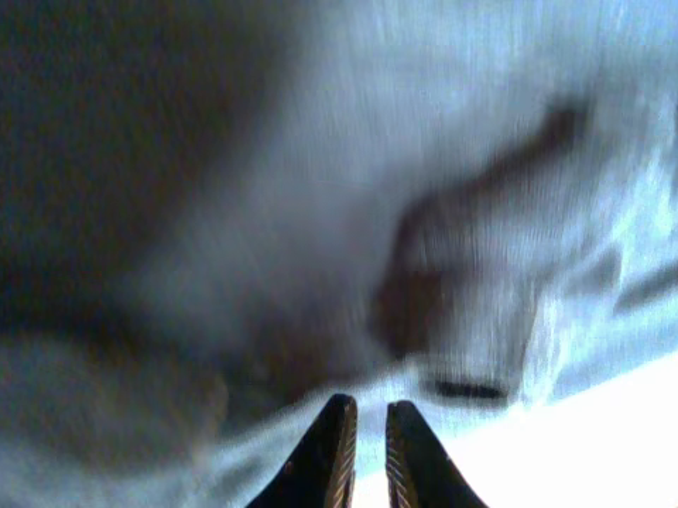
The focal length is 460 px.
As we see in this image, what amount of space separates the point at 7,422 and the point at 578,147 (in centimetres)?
12.0

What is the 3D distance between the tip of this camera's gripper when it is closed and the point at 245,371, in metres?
0.03

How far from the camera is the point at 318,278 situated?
9.4cm

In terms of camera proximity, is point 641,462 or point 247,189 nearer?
point 247,189

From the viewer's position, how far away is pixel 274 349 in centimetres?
10.0

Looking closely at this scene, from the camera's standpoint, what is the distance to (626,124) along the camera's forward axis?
0.09 meters

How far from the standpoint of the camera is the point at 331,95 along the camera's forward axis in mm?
73

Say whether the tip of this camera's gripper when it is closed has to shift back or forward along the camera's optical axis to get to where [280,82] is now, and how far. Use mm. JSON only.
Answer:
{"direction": "back", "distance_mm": 25}

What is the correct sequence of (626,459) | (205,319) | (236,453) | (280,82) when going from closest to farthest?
(280,82) → (205,319) → (236,453) → (626,459)

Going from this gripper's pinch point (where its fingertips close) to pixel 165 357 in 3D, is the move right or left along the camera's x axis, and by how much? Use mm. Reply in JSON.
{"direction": "left", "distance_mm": 41}

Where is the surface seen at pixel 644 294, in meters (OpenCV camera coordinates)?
(0.092, 0.012, 0.131)

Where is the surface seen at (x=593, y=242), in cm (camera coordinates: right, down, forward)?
(5.9, -0.3, 10.2)

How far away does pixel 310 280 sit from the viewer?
0.09 metres

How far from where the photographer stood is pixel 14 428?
8.9 cm

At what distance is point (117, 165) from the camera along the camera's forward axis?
2.81 inches

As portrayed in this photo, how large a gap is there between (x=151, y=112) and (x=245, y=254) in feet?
0.09

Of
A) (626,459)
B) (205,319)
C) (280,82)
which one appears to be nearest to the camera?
(280,82)

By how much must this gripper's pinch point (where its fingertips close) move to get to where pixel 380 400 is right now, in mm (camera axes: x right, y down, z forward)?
(4, 4, 24)

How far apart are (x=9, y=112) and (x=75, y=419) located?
59 mm

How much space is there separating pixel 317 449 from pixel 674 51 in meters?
0.10

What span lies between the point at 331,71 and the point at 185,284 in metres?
0.04

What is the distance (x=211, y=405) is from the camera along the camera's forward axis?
10.3cm

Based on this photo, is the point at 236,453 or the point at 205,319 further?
the point at 236,453

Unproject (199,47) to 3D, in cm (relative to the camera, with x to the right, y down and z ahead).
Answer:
(-1.9, -2.9, 6.5)

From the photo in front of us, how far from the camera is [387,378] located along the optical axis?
11.5 centimetres

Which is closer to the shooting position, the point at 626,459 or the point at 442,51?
the point at 442,51
